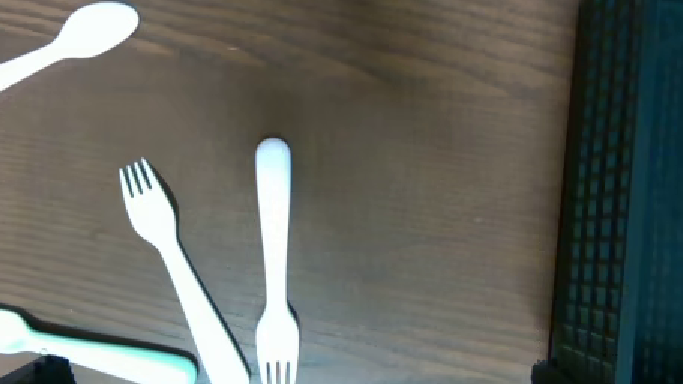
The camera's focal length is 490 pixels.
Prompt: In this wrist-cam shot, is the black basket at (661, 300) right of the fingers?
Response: Yes.

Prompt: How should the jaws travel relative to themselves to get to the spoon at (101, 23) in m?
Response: Left 0.127 m, up 0.043 m and forward 0.268 m.

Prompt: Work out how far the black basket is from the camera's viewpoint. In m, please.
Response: Approximately 0.304 m.

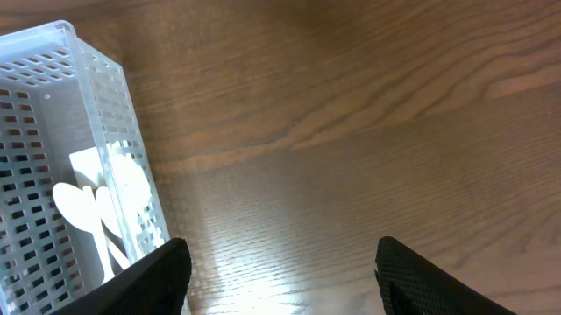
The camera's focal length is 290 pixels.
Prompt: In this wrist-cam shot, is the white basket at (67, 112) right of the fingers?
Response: No.

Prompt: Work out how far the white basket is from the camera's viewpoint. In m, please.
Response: Approximately 0.316 m.

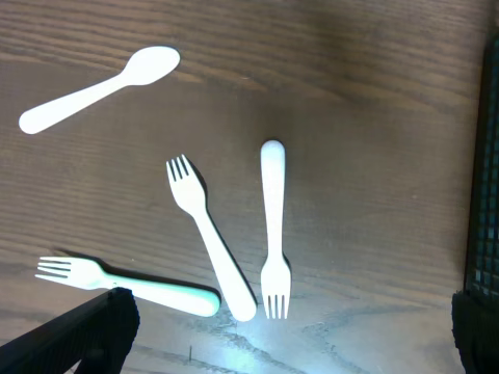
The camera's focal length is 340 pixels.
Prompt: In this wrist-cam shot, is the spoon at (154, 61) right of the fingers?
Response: No.

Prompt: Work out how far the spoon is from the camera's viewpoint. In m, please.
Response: Approximately 0.318 m.

